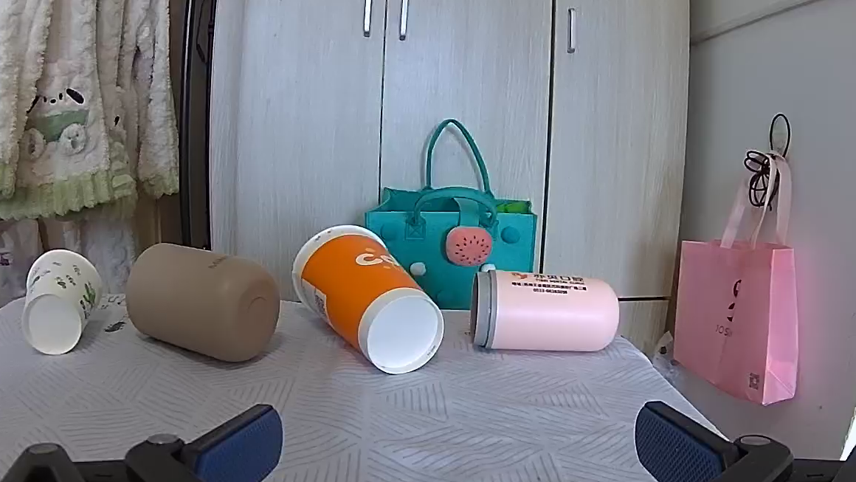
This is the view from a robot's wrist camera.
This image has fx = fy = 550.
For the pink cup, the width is 59 mm.
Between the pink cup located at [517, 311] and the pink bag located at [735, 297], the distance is 683 mm.
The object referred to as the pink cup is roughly 119 mm long.
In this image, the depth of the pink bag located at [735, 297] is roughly 917 mm.
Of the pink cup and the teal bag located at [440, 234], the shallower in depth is the pink cup.
